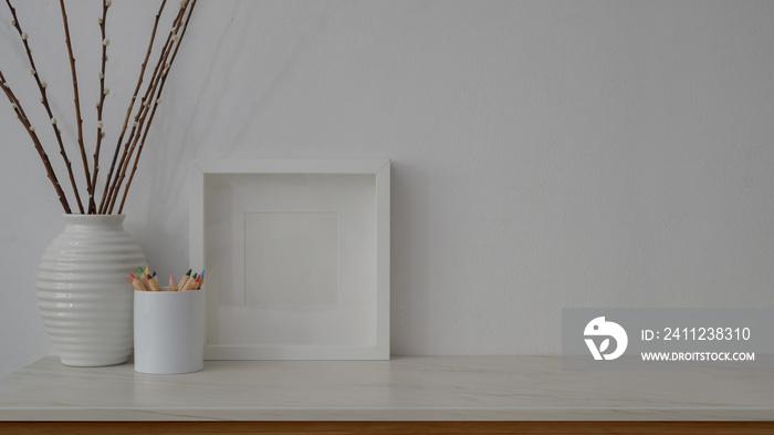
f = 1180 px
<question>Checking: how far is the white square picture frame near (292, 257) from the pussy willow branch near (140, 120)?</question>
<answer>0.26 m</answer>
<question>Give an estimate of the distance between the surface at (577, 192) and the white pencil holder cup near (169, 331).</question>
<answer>0.55 m</answer>
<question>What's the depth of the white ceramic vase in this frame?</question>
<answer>1.42 m</answer>
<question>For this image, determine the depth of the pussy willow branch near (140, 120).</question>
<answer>1.48 m</answer>
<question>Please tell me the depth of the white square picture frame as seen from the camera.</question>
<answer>1.53 m</answer>
